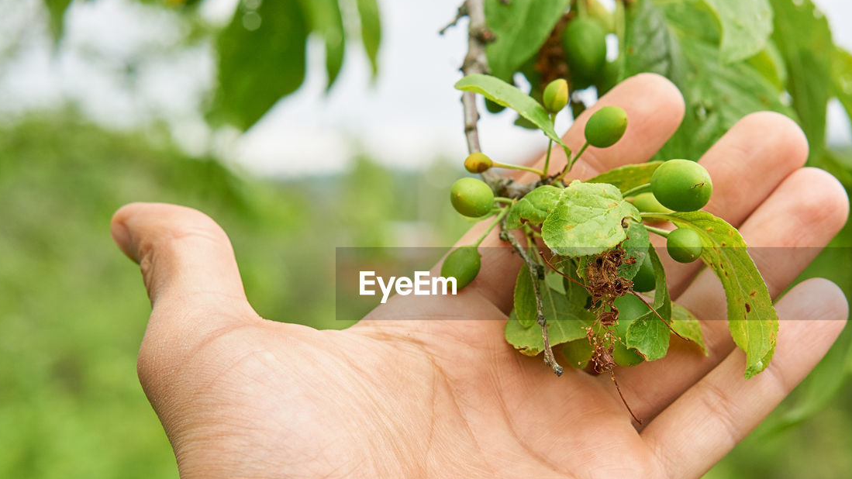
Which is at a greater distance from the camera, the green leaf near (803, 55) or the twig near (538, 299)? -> I'd go with the green leaf.
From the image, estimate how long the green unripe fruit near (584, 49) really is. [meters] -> I'd say 0.016 meters.
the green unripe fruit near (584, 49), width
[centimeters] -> Just about 1.0 centimeters.
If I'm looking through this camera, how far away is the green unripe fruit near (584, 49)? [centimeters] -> 22.0 centimeters or so.
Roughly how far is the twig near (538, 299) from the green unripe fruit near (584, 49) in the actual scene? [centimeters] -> Just about 6.1 centimeters.
